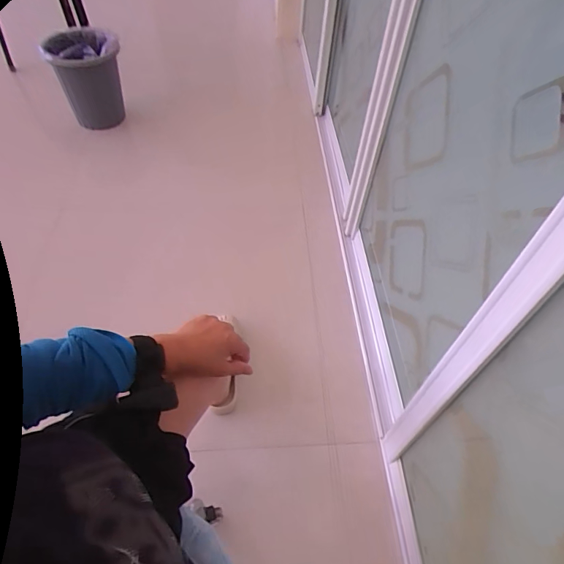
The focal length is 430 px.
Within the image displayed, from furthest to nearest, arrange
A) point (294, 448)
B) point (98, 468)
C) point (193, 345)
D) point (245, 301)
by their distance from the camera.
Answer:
point (245, 301) > point (294, 448) > point (193, 345) > point (98, 468)

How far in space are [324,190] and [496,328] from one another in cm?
133.4

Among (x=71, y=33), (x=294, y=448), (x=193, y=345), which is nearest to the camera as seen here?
(x=193, y=345)

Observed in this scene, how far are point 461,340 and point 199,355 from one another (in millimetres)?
366

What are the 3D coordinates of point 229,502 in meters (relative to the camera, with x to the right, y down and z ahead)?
(-0.109, 0.458, 0.885)

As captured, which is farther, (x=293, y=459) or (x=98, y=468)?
(x=293, y=459)

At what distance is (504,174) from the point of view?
23.53 inches

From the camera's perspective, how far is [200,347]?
58.0 centimetres

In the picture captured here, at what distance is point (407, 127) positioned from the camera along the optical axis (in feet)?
3.171

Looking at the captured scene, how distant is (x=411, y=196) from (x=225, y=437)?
0.686 metres

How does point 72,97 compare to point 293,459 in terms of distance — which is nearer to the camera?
point 293,459

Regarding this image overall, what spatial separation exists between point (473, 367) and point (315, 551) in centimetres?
50.9

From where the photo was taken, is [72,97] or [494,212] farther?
[72,97]

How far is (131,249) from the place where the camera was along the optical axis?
216.6 centimetres

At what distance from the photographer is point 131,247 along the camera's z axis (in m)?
2.159

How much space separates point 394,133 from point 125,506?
0.969 metres

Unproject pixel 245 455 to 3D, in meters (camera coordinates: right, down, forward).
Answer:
(-0.080, 0.385, 0.945)

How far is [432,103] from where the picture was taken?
2.735ft

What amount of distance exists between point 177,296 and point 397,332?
142.6 centimetres

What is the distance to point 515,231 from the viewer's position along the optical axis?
54.0 cm

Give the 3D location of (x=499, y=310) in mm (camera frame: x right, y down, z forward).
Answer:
(261, 35, 511)

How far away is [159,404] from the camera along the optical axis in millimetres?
541

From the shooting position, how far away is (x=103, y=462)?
1.125ft
